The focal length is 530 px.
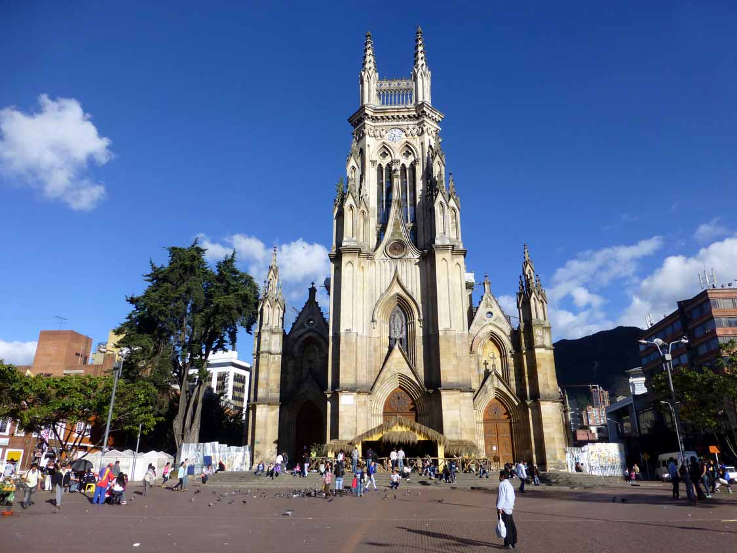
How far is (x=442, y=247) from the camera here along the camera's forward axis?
131 ft

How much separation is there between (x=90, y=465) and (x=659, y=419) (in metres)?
59.4

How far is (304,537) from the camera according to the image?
37.9 feet

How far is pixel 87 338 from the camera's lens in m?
63.0

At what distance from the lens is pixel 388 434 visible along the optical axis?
33.2 meters

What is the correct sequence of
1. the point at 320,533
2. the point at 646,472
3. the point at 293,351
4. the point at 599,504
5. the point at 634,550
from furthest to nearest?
1. the point at 646,472
2. the point at 293,351
3. the point at 599,504
4. the point at 320,533
5. the point at 634,550

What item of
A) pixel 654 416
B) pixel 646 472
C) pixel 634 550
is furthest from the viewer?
pixel 654 416

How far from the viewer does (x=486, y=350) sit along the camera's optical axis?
133ft

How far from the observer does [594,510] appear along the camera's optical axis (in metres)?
16.8

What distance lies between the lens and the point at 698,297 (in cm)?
5678

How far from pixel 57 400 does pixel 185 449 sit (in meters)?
8.39

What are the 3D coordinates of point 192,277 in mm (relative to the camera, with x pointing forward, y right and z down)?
(41844, -13808, 77)

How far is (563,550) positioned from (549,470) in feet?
88.0

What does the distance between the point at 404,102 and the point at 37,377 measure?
36.8 meters

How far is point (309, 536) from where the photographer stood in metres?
11.7

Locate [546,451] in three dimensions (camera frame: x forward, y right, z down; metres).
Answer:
(35.50, 11.89, 11.65)

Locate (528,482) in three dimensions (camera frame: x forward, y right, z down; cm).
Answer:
(3134, 942, 1214)

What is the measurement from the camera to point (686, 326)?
58.9 metres

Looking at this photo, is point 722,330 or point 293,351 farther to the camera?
point 722,330

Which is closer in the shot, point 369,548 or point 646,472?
point 369,548

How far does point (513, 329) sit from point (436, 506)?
77.9 ft

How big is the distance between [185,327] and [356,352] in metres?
13.6

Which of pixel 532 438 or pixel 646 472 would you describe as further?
pixel 646 472
